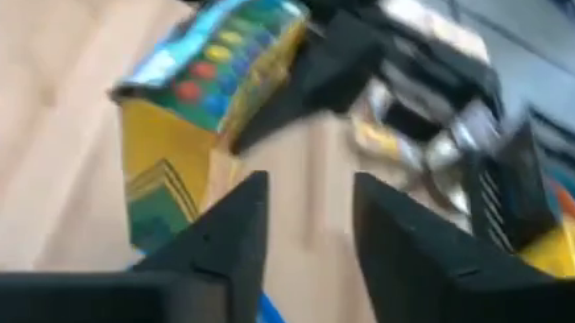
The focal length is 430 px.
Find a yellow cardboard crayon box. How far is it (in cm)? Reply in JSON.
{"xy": [197, 87], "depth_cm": 11.5}
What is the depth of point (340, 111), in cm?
21.4
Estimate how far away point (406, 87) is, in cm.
20.6
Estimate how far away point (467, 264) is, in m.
0.061
